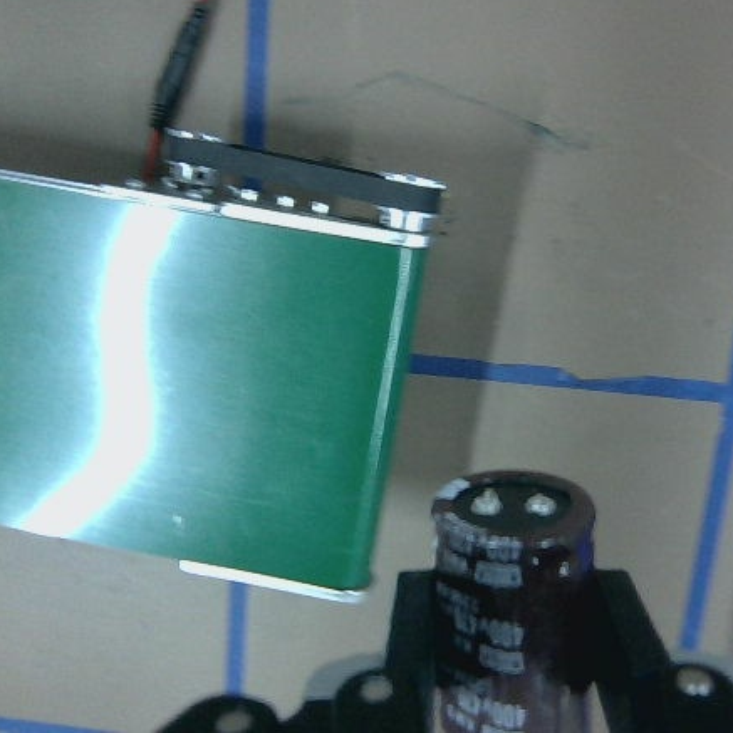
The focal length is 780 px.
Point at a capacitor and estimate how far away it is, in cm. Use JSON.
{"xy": [514, 549], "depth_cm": 13.4}
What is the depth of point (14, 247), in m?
0.304
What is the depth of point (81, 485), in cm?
32.4
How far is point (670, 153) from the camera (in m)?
0.337
